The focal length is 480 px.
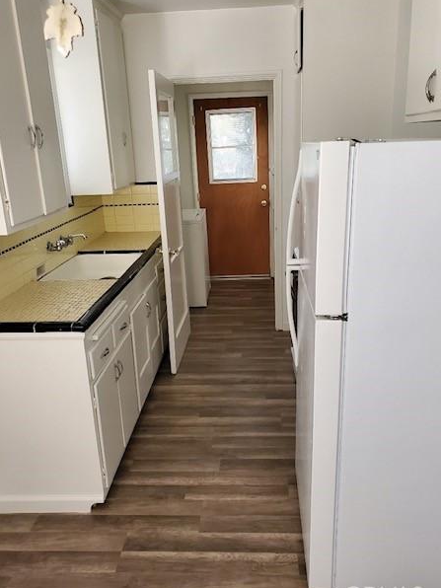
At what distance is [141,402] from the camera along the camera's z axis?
290cm

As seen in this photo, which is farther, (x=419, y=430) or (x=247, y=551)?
(x=247, y=551)

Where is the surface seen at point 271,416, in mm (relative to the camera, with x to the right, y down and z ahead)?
(312, 747, 2903)

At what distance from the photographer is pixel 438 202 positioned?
1.30 metres

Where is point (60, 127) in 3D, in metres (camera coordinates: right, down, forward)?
(-1.07, -1.11, 3.19)

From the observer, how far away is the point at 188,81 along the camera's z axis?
370 cm

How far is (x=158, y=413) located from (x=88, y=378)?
1.04 meters

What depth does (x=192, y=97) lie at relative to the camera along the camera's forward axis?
516 centimetres

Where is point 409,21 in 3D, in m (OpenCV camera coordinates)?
(1.15, -1.66, 2.90)

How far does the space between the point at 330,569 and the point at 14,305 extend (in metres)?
1.73

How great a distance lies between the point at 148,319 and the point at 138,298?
277 mm

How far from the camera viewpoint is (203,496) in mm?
2289

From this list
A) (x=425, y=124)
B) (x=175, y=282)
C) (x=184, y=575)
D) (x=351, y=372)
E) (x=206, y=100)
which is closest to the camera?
(x=351, y=372)

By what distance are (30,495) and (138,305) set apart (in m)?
1.16

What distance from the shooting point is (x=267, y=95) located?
5.16 m

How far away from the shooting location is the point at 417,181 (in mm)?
1295

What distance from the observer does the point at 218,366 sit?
3.55 metres

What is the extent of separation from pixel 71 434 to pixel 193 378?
4.47ft

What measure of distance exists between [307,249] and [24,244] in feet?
5.34

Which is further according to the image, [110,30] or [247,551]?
[110,30]

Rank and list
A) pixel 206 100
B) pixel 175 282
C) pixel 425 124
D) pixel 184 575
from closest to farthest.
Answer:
pixel 184 575
pixel 425 124
pixel 175 282
pixel 206 100

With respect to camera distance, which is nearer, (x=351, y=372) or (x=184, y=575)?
(x=351, y=372)

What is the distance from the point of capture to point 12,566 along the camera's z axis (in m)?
1.95
